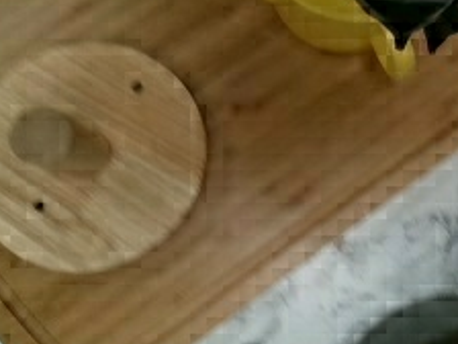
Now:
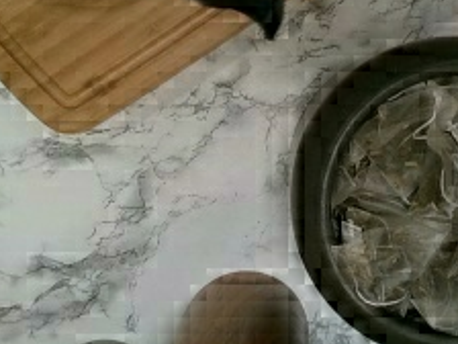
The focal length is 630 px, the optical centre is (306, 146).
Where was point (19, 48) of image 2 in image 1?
[38, 324]
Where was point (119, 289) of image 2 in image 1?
out of view
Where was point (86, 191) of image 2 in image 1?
out of view
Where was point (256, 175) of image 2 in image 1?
out of view
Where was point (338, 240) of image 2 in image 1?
out of view
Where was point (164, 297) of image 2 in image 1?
out of view
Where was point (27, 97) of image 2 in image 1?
out of view
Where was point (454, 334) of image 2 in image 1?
out of view
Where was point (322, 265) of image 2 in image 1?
out of view
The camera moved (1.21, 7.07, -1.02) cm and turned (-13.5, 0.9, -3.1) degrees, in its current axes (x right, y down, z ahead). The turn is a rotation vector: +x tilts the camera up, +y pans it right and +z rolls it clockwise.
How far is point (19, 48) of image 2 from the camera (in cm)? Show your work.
In image 1: (38, 324)
Lens distortion: small
Corrected for the turn = (38, 324) rotated by (13.5, -0.9, 3.1) degrees = (31, 157)
Shift in y = 157 - 48 = 109 px
Pixels from centre = 157 - 146 = 11 px
Depth = (focal length * move down - pixels from centre * move ahead) / shift = (630 * 7.07 - 11 * (-1.02)) / 109 = (4454.1 - (-11.22)) / 109 = 4465.32 / 109 = 41.0 cm
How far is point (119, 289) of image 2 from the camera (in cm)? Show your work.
In image 1: out of view, so can't triangulate
Depth ~ 44.4 cm
